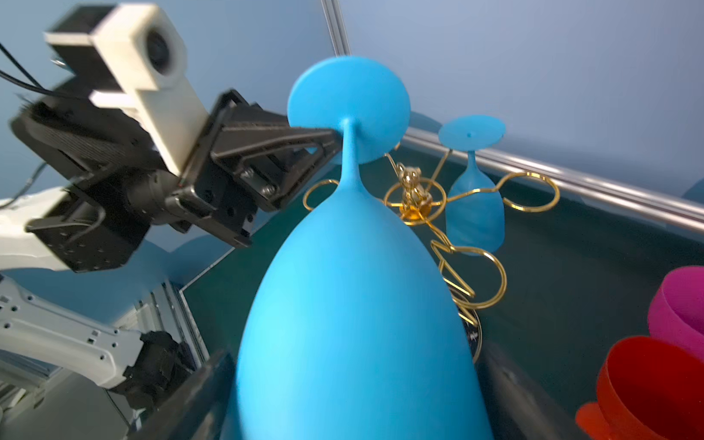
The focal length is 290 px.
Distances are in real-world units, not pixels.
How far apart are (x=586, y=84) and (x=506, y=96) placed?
0.134m

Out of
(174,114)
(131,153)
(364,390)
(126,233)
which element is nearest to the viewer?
(364,390)

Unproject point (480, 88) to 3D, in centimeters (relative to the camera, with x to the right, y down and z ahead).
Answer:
(27.8, -26.9, 61.3)

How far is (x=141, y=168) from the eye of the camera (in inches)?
8.47

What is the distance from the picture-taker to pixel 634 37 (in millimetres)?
400

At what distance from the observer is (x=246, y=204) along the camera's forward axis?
0.208m

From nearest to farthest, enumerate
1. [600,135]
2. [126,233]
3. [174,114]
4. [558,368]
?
[174,114], [126,233], [558,368], [600,135]

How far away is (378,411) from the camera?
6.6cm

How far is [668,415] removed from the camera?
30.8cm

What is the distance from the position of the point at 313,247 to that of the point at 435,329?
4.1 cm

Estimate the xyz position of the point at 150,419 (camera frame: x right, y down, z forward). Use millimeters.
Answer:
(-45, 42, 69)

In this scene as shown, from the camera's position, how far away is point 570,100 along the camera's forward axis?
0.508 meters

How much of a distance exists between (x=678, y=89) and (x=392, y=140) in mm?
512

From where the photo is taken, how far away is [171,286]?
30.22 inches

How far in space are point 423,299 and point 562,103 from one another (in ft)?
2.004

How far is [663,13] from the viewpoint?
14.41 inches

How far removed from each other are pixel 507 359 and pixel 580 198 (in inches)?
26.35

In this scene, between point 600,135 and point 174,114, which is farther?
point 600,135

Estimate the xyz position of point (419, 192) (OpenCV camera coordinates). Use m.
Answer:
(0.069, -0.028, 0.298)

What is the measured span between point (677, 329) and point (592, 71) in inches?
14.58

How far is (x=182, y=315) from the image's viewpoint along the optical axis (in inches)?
27.29

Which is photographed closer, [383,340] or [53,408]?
[383,340]

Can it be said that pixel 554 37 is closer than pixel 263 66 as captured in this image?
Yes
